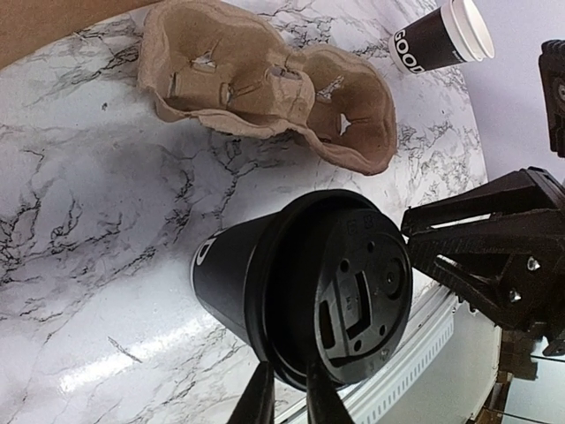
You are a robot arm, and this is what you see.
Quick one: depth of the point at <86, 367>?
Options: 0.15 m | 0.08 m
0.15 m
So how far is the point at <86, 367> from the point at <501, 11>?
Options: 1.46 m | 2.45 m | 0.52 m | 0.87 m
0.87 m
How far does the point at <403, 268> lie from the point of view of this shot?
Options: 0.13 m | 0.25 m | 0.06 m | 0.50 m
0.13 m
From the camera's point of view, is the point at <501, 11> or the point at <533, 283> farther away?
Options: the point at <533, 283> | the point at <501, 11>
the point at <501, 11>
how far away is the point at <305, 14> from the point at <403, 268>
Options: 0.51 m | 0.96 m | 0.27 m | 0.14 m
0.27 m
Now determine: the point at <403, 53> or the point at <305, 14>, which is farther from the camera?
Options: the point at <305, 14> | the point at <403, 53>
the point at <403, 53>
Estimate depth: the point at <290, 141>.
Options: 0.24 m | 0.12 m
0.24 m
